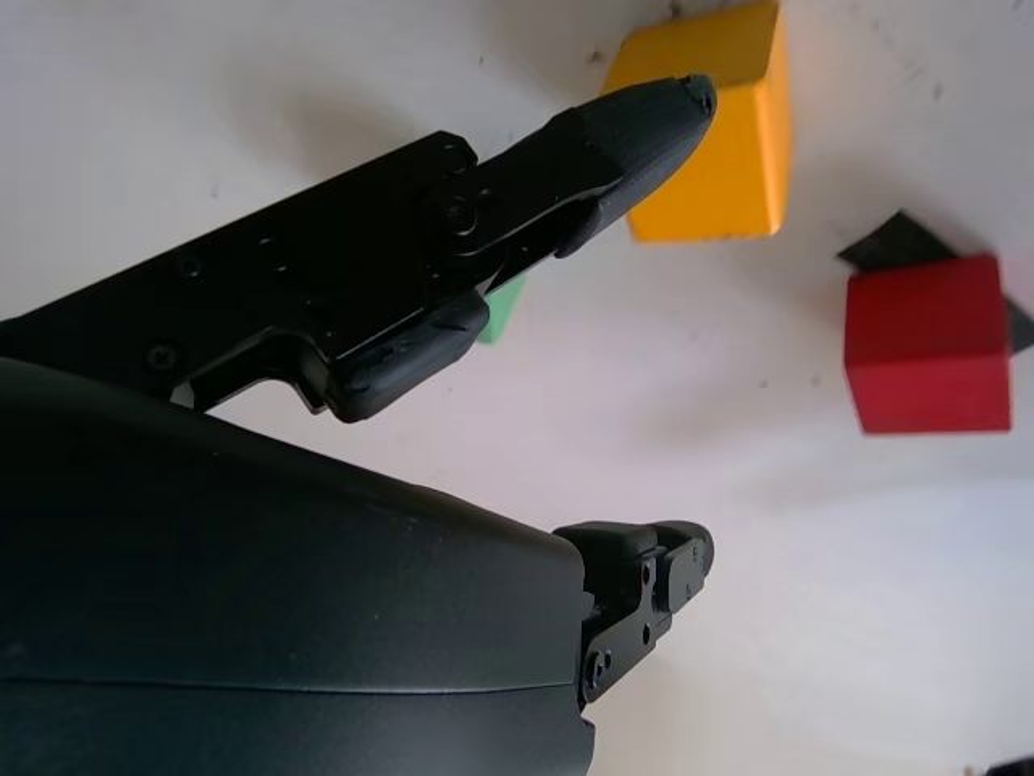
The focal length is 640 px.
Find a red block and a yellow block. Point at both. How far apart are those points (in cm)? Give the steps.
Red block: pixel (928, 351), depth ~ 21.1 cm
Yellow block: pixel (731, 193), depth ~ 18.3 cm
Gap in the image plane ~ 8.7 cm
Depth gap = 21.1 - 18.3 = 2.8 cm
Total distance = sqrt(gap in the image plane**2 + depth gap**2) = sqrt(8.7**2 + 2.8**2) = 9.1 cm
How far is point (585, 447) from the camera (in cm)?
41.8
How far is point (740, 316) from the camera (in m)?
0.286
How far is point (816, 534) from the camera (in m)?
0.421
